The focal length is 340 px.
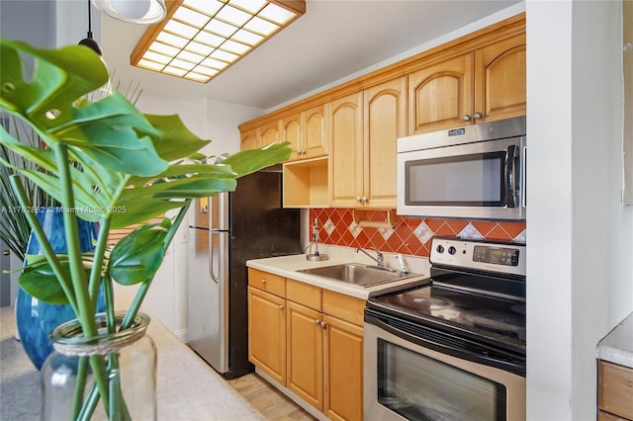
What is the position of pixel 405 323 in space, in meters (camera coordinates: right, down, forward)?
(0.41, 0.52, 1.55)

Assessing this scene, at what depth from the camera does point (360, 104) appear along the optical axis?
227 centimetres

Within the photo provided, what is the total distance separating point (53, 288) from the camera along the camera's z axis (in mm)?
408

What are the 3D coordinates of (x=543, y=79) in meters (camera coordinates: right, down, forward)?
(0.67, -0.39, 1.00)

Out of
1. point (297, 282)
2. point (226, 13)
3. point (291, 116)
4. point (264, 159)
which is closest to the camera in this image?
point (264, 159)

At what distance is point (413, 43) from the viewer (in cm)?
224

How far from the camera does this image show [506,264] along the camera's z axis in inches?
67.3

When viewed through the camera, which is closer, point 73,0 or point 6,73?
point 6,73

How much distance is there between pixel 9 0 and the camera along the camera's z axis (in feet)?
3.64

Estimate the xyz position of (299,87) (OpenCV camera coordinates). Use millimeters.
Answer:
(-156, -1110, 3045)

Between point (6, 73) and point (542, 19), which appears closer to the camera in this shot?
point (6, 73)

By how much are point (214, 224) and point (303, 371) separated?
1346mm

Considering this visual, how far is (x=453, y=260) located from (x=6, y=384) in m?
1.89

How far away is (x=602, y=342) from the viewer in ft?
3.77

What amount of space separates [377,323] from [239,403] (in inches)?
45.2

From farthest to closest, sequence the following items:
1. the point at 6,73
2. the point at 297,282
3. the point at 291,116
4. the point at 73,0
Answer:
the point at 291,116
the point at 297,282
the point at 73,0
the point at 6,73

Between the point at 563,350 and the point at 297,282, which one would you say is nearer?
the point at 563,350

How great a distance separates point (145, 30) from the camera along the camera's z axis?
2.02m

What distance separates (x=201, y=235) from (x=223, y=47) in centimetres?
157

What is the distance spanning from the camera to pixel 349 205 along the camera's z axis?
236cm

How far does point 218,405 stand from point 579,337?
3.39 feet

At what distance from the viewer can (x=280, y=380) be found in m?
2.46

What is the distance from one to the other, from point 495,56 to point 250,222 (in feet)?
6.69
